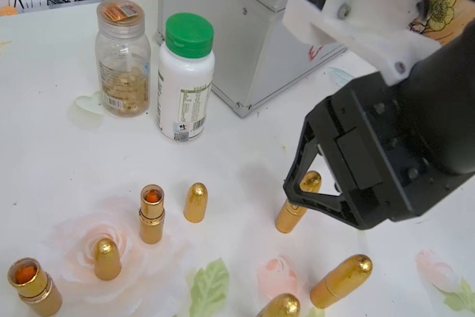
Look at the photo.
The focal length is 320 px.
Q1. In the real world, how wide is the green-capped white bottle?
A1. About 4.8 cm.

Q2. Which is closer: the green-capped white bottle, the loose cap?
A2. The loose cap.

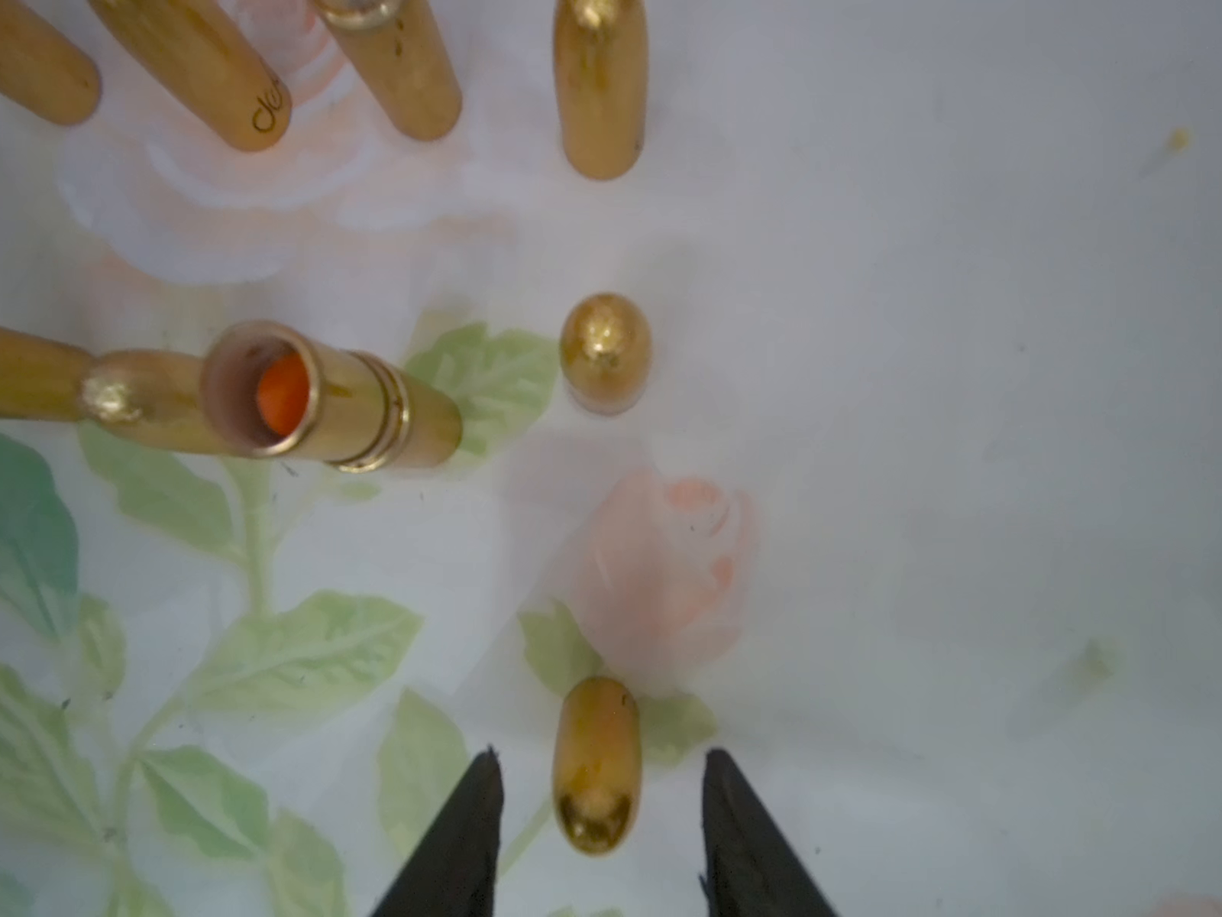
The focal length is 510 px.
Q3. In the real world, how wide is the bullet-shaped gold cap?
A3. About 1.7 cm.

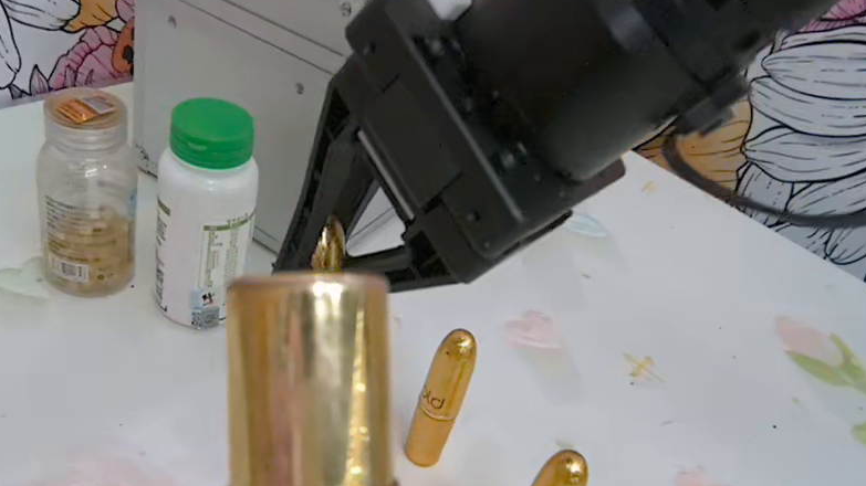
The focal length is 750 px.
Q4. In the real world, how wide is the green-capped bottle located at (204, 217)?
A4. About 4.8 cm.

